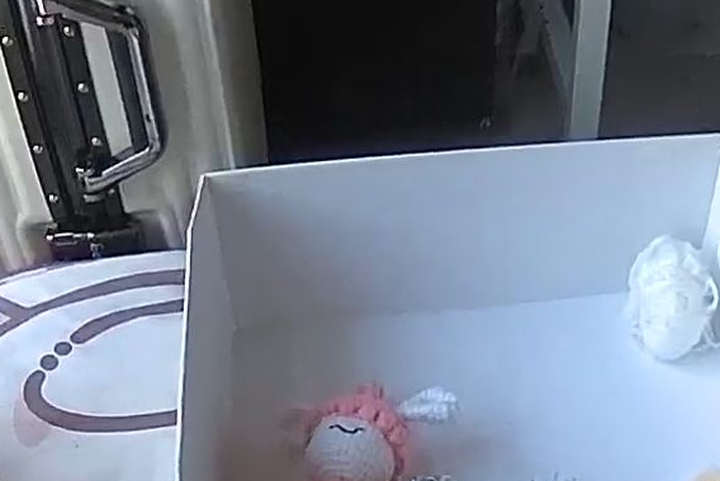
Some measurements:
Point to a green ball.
There isn't a green ball in this view.
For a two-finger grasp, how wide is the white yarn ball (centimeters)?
Around 5.6 centimetres
